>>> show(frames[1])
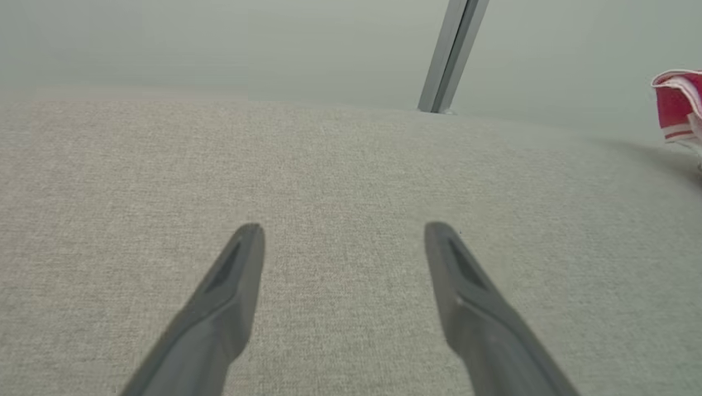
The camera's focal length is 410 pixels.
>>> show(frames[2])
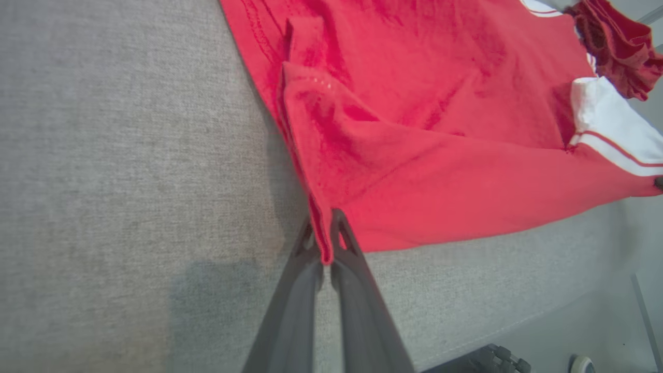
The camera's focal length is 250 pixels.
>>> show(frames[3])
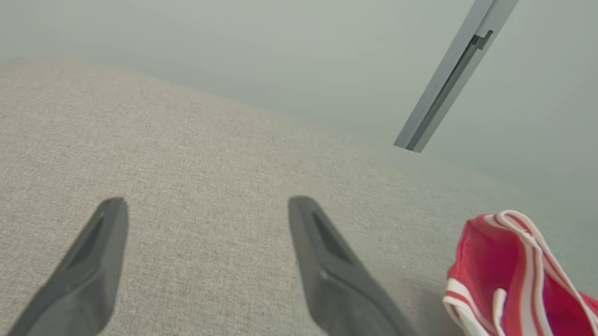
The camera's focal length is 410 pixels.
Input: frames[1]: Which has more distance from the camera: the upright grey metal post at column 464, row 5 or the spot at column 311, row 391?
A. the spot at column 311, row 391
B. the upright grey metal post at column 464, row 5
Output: B. the upright grey metal post at column 464, row 5
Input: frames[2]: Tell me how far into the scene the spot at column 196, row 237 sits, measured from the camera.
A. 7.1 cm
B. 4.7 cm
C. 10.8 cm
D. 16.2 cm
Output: C. 10.8 cm
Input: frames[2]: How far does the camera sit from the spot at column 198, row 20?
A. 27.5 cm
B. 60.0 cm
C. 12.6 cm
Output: C. 12.6 cm
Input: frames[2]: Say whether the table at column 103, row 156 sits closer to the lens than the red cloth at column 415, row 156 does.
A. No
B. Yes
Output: B. Yes
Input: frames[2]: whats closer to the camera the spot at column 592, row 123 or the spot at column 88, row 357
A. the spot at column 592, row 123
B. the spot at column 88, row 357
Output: B. the spot at column 88, row 357
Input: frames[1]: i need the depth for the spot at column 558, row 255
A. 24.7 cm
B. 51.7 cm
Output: A. 24.7 cm
